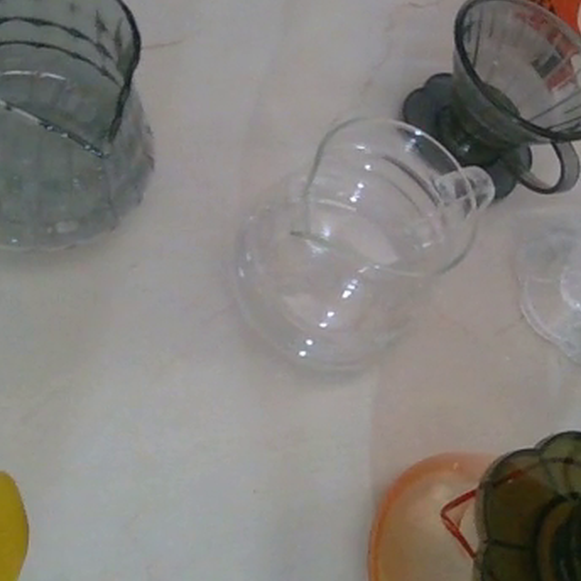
Q: For the longest reach from an image edge to the dripper at (x=556, y=548), should the arm enter from the left or right edge?
1. right
2. left
A: 2.
Q: Where should a text box go to avoid covering the dripper at (x=556, y=548), right or left?
1. left
2. right
A: 1.
